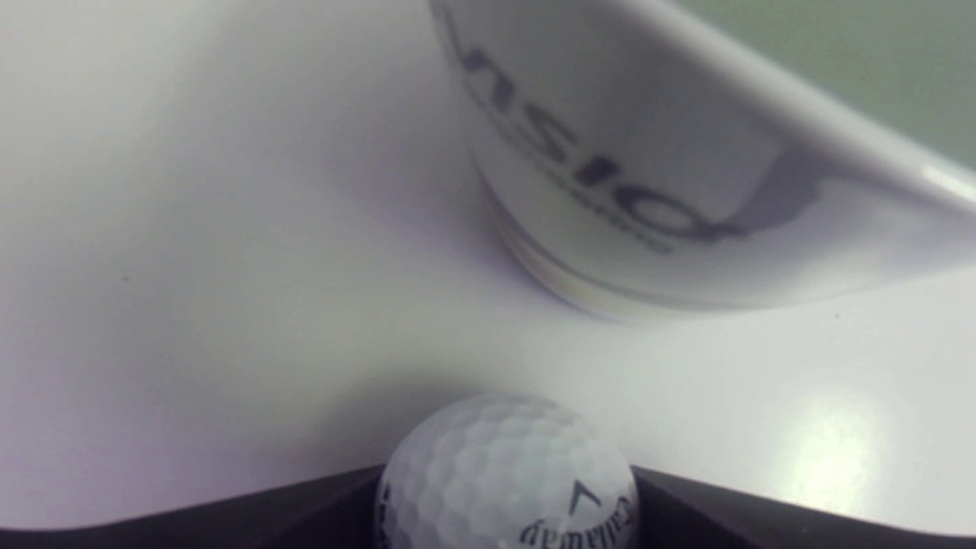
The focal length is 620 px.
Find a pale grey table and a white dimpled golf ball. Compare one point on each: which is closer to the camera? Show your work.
Pale grey table: pixel (16, 268), depth ≈ 12.1 cm
White dimpled golf ball: pixel (505, 530), depth ≈ 10.0 cm
Compare the depths: 10.0 < 12.1
Answer: white dimpled golf ball
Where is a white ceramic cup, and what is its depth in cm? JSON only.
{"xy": [699, 164], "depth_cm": 3.4}
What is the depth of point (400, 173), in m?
0.126
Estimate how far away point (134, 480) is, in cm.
11.5
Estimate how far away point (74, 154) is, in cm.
12.5
